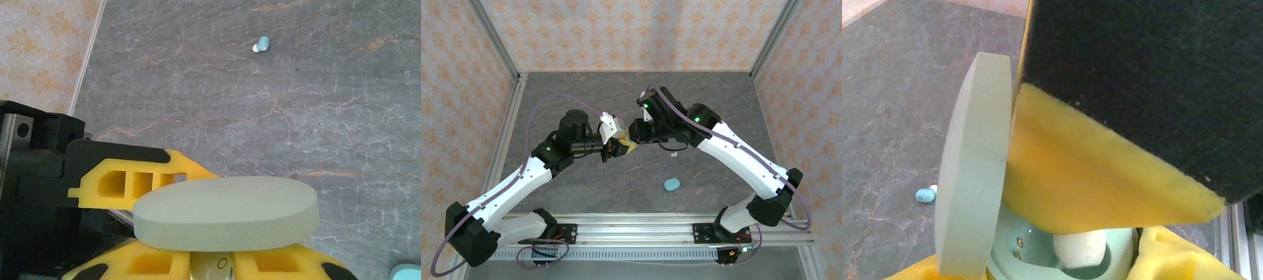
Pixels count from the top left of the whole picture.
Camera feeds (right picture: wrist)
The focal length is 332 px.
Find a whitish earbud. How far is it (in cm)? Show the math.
Location: (1081, 249)
Opposite edges: (1055, 253), (1105, 247)
Size in the image = √((1105 − 1055)² + (253 − 247)²) = 50 px
Real size ≈ 1.2 cm
Depth = focal length × real size / size in the image = 332 × 1.2 / 50 = 8.0 cm
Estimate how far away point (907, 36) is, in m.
0.64
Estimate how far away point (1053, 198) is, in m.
0.06
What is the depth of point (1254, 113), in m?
0.04
